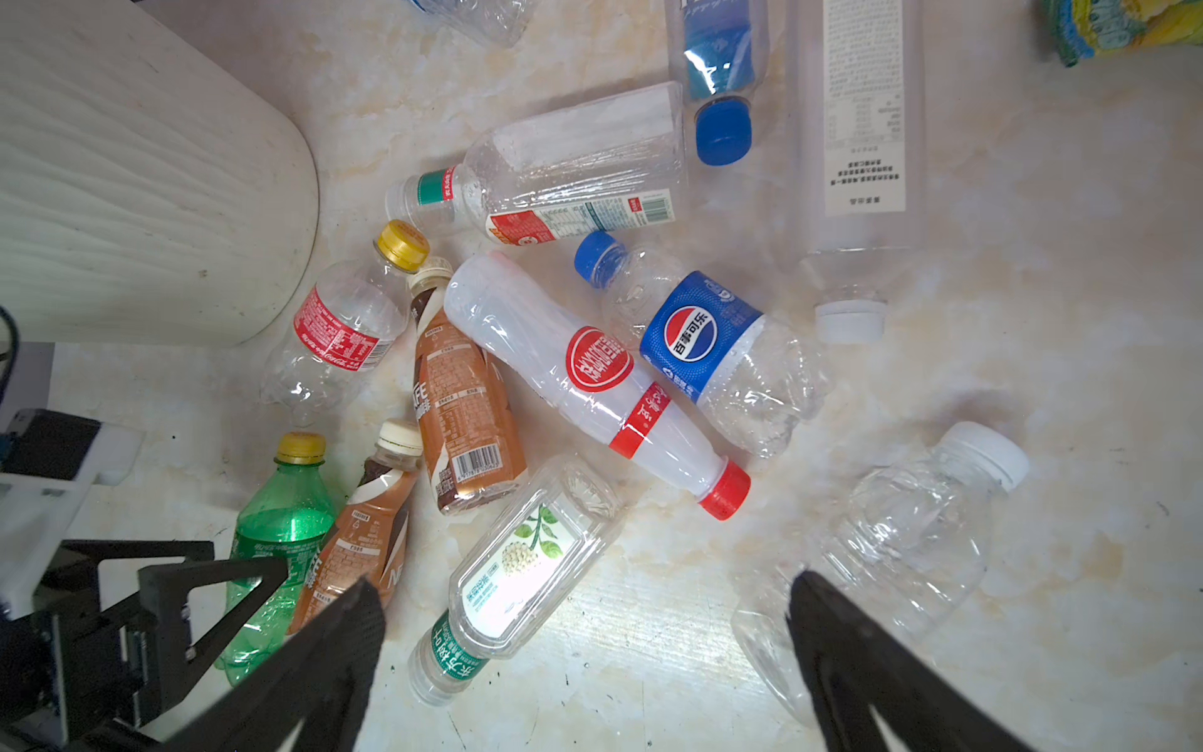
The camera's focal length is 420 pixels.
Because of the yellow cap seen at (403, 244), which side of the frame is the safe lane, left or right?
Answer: right
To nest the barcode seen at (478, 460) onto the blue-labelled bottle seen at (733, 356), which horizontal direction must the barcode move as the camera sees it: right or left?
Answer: right
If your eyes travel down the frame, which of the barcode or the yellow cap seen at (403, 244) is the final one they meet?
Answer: the barcode
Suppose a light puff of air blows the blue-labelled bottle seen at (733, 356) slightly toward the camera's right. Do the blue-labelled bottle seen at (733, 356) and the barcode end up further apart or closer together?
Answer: further apart
